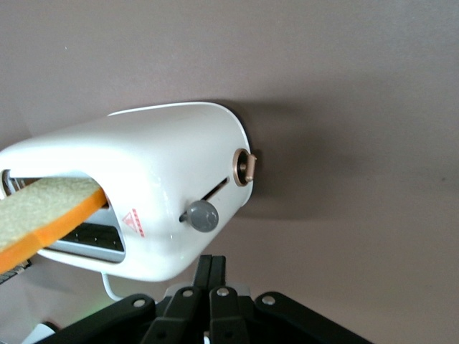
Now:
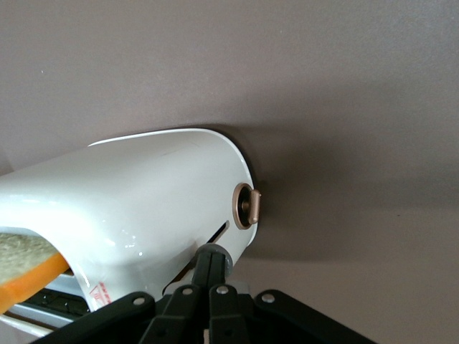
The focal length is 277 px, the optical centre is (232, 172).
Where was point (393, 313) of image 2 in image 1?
[361, 263]
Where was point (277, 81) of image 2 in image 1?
[274, 64]
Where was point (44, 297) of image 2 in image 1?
[77, 234]
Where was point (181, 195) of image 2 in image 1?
[193, 151]
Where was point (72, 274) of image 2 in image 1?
[108, 208]
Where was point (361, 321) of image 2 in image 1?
[336, 270]
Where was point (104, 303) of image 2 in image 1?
[134, 227]
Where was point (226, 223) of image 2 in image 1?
[227, 178]
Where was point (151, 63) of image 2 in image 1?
[166, 44]
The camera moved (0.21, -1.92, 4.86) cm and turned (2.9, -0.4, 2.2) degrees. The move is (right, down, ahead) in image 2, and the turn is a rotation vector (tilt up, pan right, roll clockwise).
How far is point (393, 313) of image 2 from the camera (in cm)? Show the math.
In image 1: (361, 263)
Lens distortion: small
Corrected for the turn = (361, 263) rotated by (-2.9, 0.4, -2.2) degrees = (369, 274)
Shift in y = 274 − 313 = -39 px
Pixels from centre = 274 − 172 = 102 px
Depth = (focal length × move down − pixels from centre × move ahead) / shift = (277 × (-1.92) − 102 × 4.86) / (-39) = (-531.84 − 495.72) / (-39) = -1027.56 / (-39) = 26.3 cm
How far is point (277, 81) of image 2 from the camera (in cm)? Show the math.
In image 1: (274, 64)
Lens distortion: small
Corrected for the turn = (274, 64) rotated by (-2.9, 0.4, -2.2) degrees = (271, 78)
Shift in x = 271 − 277 = -6 px, too small to triangulate
Depth by eye ≈ 22.8 cm
